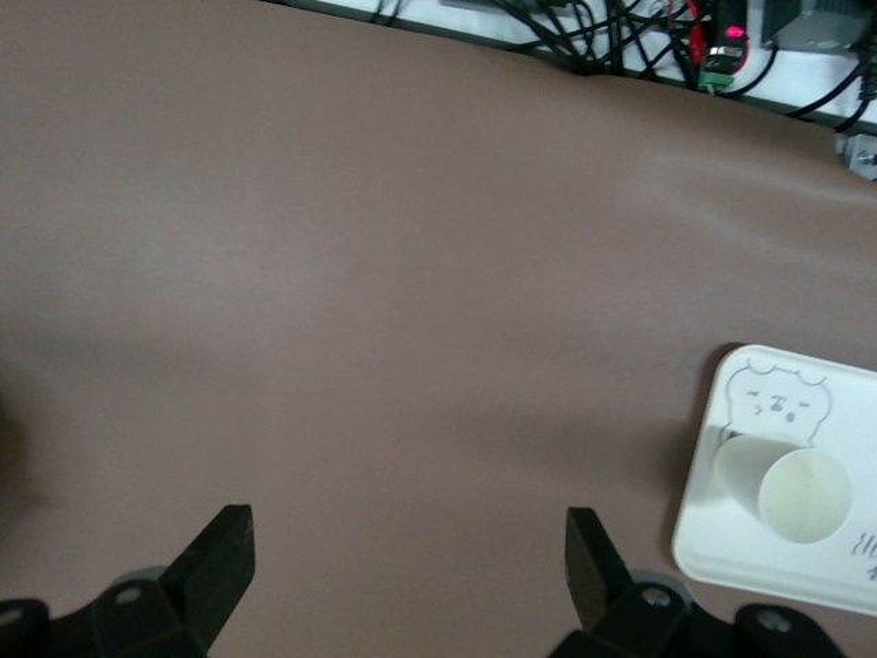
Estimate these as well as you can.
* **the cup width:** 6.7 cm.
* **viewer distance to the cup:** 40.8 cm.
